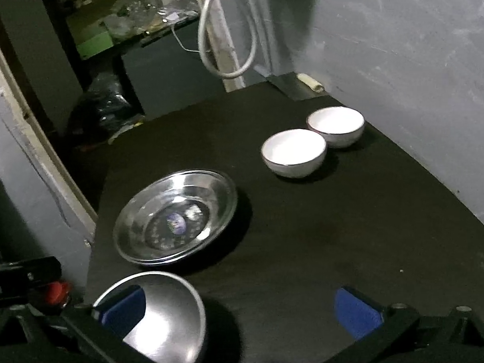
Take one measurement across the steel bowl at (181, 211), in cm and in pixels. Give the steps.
Physical size: about 16.6 cm
Edges: (116, 247), (235, 187)
Size in pixels = sqrt((235 - 116)^2 + (247 - 187)^2) = 133 px
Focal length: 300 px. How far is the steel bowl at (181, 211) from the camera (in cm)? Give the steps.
Distance = focal length * physical size / size in pixels = 300 * 16.6 / 133 = 37.4 cm
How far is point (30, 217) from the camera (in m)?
1.016
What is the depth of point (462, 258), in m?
0.239
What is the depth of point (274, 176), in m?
0.413
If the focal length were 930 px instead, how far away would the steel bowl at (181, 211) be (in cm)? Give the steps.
Distance = focal length * physical size / size in pixels = 930 * 16.6 / 133 = 116.1 cm
